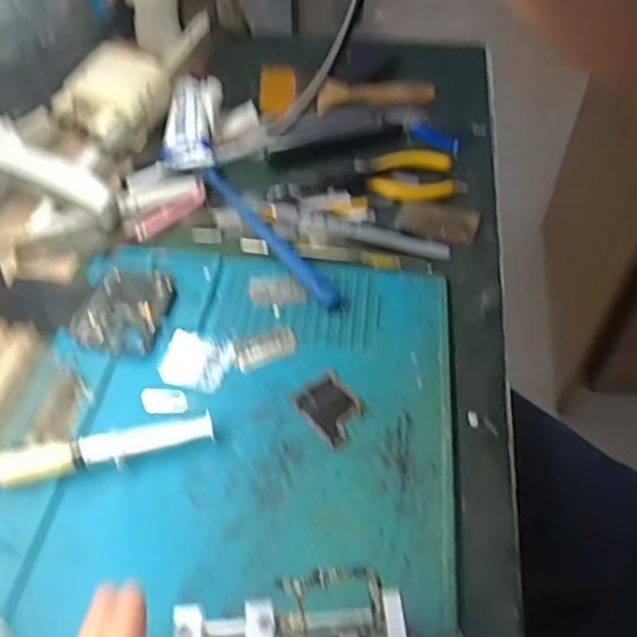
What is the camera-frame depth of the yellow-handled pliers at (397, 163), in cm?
51.1
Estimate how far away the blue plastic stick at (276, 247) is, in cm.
46.1
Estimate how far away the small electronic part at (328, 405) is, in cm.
36.7
